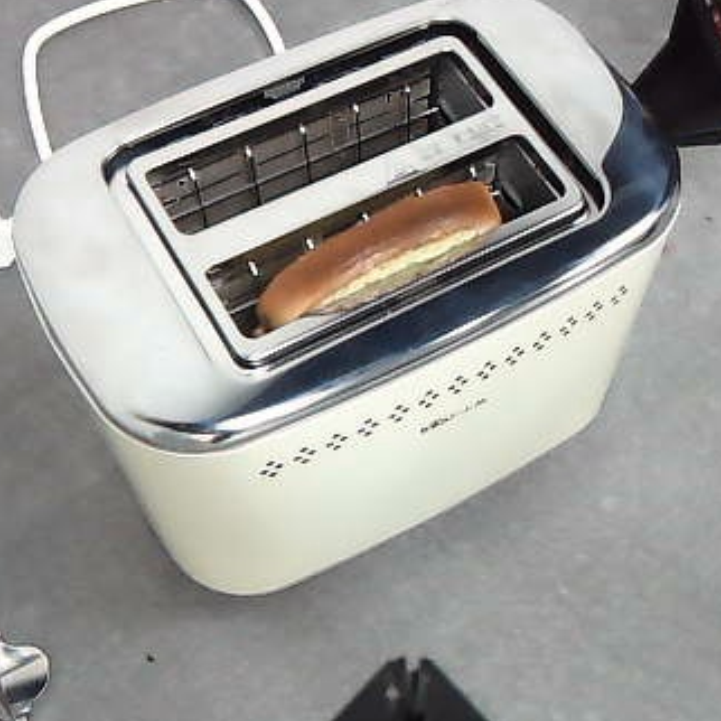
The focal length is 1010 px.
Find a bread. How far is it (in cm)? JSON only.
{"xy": [419, 233], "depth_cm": 37.8}
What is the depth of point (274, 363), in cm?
35.8
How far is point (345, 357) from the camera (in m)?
0.362
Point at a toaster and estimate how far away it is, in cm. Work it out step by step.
Position in the image: (281, 451)
Edges: (92, 409), (653, 128)
Size in the image = sqrt((653 - 92)^2 + (409 - 128)^2) = 627 px
Actual size ≈ 24.6 cm
Depth = focal length * actual size / size in the image = 1010 * 24.6 / 627 = 39.6 cm
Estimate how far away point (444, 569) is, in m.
0.522
